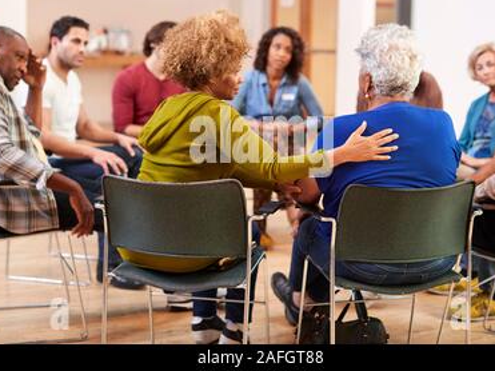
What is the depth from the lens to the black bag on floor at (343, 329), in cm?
320.3
